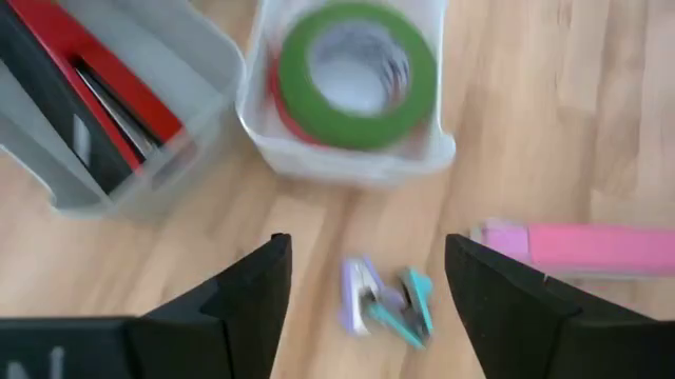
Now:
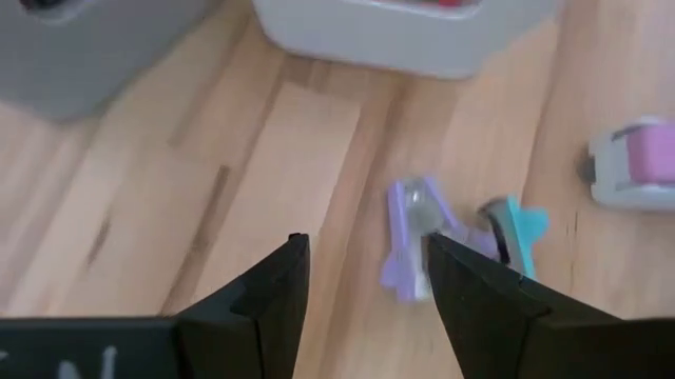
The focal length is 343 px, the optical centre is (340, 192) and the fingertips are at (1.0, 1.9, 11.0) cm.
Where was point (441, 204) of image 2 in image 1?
[373, 273]
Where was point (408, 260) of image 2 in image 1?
[351, 310]
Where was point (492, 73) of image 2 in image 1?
[408, 185]
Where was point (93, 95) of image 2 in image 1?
[163, 207]
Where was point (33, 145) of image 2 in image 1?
[124, 237]
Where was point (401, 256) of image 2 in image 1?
[347, 307]
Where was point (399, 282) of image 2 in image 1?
[346, 323]
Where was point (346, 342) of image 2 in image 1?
[315, 360]
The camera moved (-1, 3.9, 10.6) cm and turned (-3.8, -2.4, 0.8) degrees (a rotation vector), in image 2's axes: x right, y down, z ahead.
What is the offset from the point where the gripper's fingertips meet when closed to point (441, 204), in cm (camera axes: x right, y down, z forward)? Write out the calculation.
Same point in image 1: (373, 273)
Lens distortion: small
Without the rotation = (373, 273) rotated by (3.8, 2.4, -0.8) degrees = (388, 249)
Disparity in x = 388 - 441 = -53 px
Pixels from centre = 388 - 340 = 48 px
Depth = (focal length * move right - pixels from centre * move ahead) / disparity = (343 * (-1) - 48 * 10.6) / (-53) = (-343 - 508.8) / (-53) = -851.8 / (-53) = 16.1 cm
Right of the camera = (x - centre x) * depth / focal length = (441 - 340) * 16.1 / 343 = 4.7 cm
Down from the camera = (y - centre y) * depth / focal length = (204 - 192) * 16.1 / 343 = 0.6 cm
From the fingertips = (right, down, depth) - fingertips = (4.7, 0.6, 16.1) - (1.0, 1.9, 11.0) = (3.7, -1.3, 5.1) cm
Is that point where the fingertips would close? no
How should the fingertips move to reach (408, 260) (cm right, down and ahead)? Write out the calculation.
Same point in image 1: (351, 310)
Lens distortion: small
Without the rotation = (351, 310) rotated by (3.8, 2.4, -0.8) degrees = (367, 285)
Disparity in x = 367 - 408 = -41 px
Pixels from centre = 367 - 340 = 27 px
Depth = (focal length * move right - pixels from centre * move ahead) / disparity = (343 * (-1) - 27 * 10.6) / (-41) = (-343 - 286.2) / (-41) = -629.2 / (-41) = 15.3 cm
Right of the camera = (x - centre x) * depth / focal length = (408 - 340) * 15.3 / 343 = 3.0 cm
Down from the camera = (y - centre y) * depth / focal length = (260 - 192) * 15.3 / 343 = 3.0 cm
From the fingertips = (right, down, depth) - fingertips = (3.0, 3.0, 15.3) - (1.0, 1.9, 11.0) = (2.0, 1.1, 4.3) cm
Is that point where the fingertips would close? no
